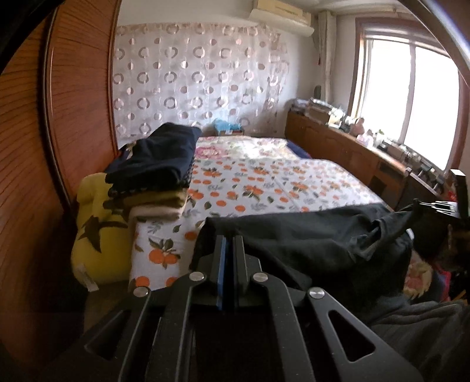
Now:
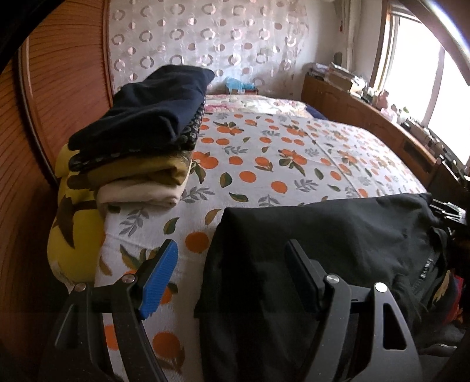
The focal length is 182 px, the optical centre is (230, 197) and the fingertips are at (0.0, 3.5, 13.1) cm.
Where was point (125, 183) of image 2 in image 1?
[148, 206]
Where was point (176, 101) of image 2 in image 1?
[178, 158]
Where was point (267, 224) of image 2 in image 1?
[227, 225]
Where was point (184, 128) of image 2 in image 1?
[183, 175]
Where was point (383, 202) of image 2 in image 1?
[321, 213]
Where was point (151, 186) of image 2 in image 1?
[165, 208]
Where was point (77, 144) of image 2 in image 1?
[114, 180]
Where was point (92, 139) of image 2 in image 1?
[127, 178]
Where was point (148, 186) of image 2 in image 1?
[163, 208]
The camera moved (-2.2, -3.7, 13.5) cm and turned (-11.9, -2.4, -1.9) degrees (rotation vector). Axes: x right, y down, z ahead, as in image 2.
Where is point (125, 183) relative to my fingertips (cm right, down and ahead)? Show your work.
In image 1: (148, 206)
Lens distortion: too large to triangulate
Depth by eye: about 15.8 cm
Right of the camera: about -10.3 cm
Down from the camera: about -1.3 cm
From the fingertips = (right, down, depth) - fingertips = (-10.3, -1.3, 15.8) - (0.0, 3.5, 13.1) = (-10.3, -4.8, 2.7) cm
Would the fingertips close on that exact spot? no
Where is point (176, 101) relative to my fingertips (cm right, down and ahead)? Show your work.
In image 1: (178, 158)
Lens distortion: too large to triangulate
Depth by eye: about 16.8 cm
Right of the camera: about -5.7 cm
Down from the camera: about -10.2 cm
From the fingertips = (right, down, depth) - fingertips = (-5.7, -10.2, 16.8) - (0.0, 3.5, 13.1) = (-5.7, -13.7, 3.7) cm
Would the fingertips close on that exact spot? no
